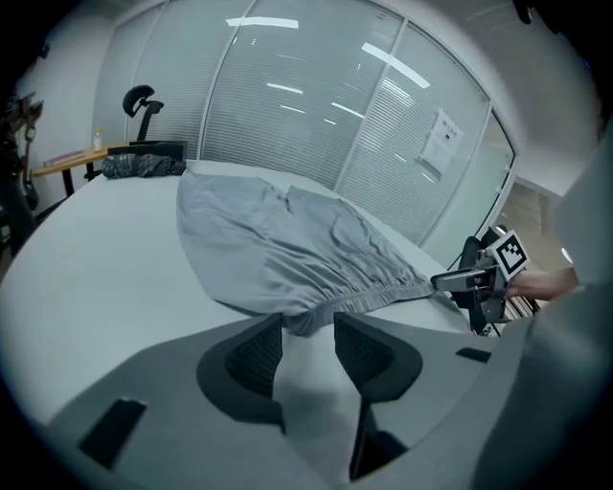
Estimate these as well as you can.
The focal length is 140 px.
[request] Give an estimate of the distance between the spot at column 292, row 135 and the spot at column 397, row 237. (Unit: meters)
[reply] 0.889
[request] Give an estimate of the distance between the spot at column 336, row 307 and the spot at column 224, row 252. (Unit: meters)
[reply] 0.141
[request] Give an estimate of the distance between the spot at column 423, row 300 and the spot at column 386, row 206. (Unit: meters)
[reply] 1.055
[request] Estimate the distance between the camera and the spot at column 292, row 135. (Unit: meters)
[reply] 0.827
